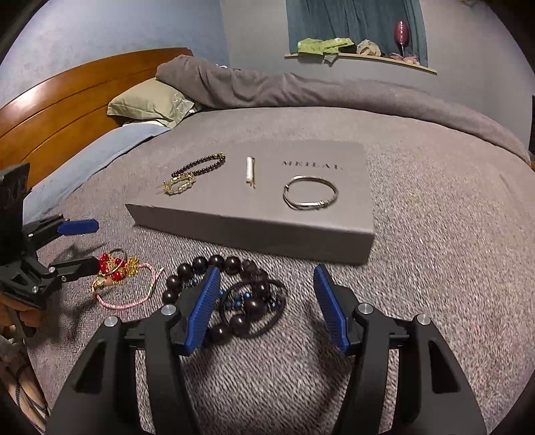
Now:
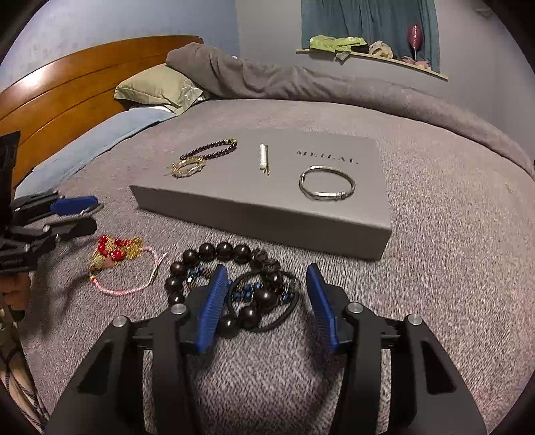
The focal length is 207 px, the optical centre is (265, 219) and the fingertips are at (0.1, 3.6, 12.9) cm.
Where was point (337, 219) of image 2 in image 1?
[320, 227]
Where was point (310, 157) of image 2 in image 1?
[295, 166]
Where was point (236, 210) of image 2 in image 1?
[225, 224]
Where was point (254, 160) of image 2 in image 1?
[241, 174]
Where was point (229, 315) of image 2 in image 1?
[221, 323]
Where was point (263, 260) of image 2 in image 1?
[252, 271]
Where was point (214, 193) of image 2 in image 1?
[203, 209]
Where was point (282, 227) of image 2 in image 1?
[268, 238]
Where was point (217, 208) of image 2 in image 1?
[207, 223]
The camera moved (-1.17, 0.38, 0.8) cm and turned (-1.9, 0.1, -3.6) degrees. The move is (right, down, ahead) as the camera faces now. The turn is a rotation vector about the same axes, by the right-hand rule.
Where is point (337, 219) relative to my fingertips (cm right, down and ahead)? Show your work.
Same point in image 1: (320, 227)
Lens distortion: too large to triangulate
Estimated depth ≈ 13.6 cm
Right of the camera ≈ 5.0 cm
Down from the camera ≈ -0.1 cm
From the fingertips = (right, down, depth) - fingertips = (5.0, -0.1, 13.6) - (0.1, 3.6, 12.9) = (4.9, -3.7, 0.7) cm
Between the fingers? no
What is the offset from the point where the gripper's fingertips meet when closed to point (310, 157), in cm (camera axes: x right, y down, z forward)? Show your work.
Same point in image 1: (295, 166)
Lens distortion: too large to triangulate
Estimated depth ≈ 20.6 cm
Right of the camera ≈ 4.8 cm
Down from the camera ≈ -6.6 cm
From the fingertips = (right, down, depth) - fingertips = (4.8, -6.6, 20.6) - (0.1, 3.6, 12.9) = (4.7, -10.2, 7.7) cm
Between the fingers? no
